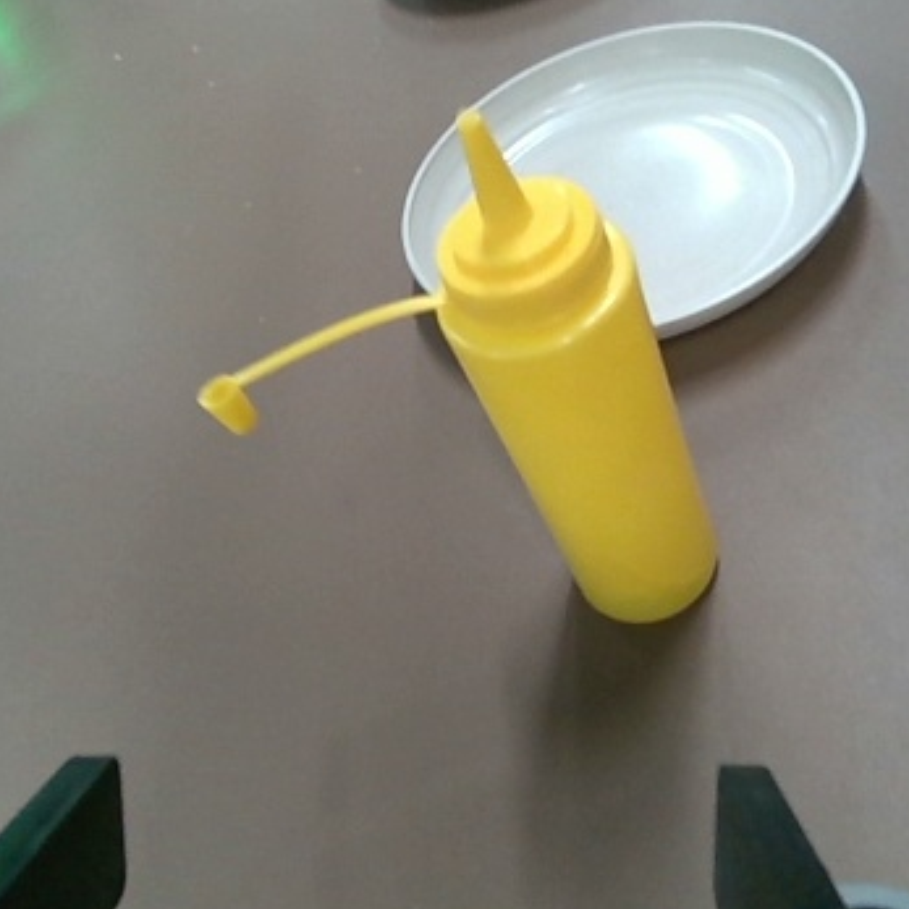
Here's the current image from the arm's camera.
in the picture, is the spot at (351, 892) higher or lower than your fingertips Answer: Lower.
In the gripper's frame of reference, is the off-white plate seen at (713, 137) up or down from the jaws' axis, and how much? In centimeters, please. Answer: Up by 15 cm.
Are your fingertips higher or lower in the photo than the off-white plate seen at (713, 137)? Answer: Lower.
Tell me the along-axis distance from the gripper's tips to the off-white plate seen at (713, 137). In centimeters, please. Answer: 30 cm.
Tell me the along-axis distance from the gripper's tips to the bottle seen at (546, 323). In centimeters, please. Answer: 7 cm.
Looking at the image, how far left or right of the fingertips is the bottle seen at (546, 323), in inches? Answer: Right by 1 in.
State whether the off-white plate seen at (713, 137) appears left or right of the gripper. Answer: Right.
